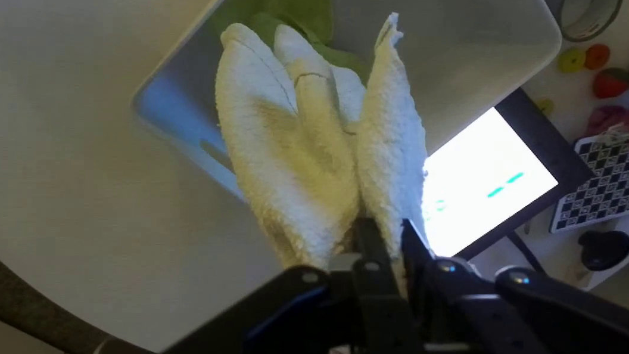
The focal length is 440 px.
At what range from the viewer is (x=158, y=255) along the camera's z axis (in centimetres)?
77.2

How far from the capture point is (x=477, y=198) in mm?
690

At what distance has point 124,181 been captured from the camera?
68.3 centimetres

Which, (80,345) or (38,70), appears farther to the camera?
(80,345)

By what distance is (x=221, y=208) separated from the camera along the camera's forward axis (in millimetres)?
733

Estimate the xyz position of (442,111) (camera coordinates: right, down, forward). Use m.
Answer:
(0.168, -0.085, 0.578)

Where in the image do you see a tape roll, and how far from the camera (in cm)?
[589,5], 61.3 cm

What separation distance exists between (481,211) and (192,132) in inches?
18.04

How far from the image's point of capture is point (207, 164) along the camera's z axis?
1.671 feet

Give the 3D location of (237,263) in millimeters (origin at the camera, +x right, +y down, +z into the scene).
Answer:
(-143, 160, 804)

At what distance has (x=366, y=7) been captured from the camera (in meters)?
0.582

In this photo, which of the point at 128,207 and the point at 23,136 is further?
the point at 128,207

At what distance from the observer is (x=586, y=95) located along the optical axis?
70.1 cm

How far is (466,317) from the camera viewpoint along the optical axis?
0.319ft

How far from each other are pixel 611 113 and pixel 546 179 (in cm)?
16.7

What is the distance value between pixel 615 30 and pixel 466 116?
0.327 m

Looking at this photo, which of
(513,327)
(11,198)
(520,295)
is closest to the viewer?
(513,327)

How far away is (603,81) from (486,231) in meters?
0.287
